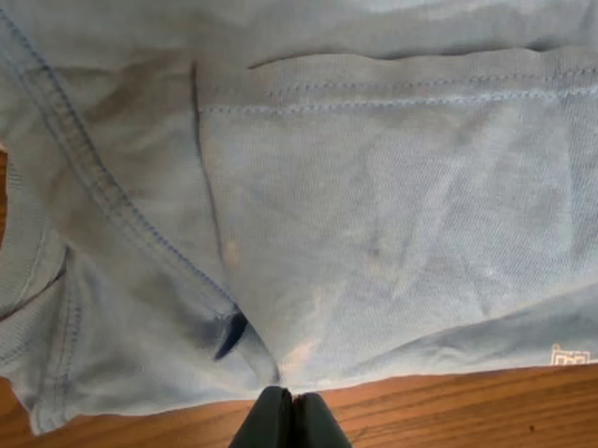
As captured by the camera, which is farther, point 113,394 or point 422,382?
point 422,382

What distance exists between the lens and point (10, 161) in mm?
167

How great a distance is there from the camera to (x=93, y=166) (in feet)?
0.55

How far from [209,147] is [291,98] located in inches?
1.18

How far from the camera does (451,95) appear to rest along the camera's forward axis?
15.9cm

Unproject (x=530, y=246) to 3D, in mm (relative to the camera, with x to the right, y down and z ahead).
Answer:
(78, 8, 169)

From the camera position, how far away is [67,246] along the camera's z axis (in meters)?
0.18

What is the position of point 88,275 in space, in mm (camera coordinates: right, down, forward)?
(-79, 19, 186)

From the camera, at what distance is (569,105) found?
0.523 feet

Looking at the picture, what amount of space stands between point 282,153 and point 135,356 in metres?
0.10

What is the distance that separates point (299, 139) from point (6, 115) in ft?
0.31

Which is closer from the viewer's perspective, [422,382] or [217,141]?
[217,141]

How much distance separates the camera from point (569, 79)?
0.16 meters

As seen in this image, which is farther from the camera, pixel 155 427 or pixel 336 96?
pixel 155 427

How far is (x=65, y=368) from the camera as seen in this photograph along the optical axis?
0.660ft

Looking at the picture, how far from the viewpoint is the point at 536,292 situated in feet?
0.58

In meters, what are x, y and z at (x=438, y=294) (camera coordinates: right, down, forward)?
(0.049, 0.025, 0.176)

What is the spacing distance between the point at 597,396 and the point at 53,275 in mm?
268

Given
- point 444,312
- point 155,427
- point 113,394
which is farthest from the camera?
point 155,427

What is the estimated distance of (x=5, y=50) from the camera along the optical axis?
152 millimetres

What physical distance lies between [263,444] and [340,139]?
0.353 feet

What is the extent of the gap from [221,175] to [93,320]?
84mm

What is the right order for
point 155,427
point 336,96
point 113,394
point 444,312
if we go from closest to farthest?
point 336,96 → point 444,312 → point 113,394 → point 155,427
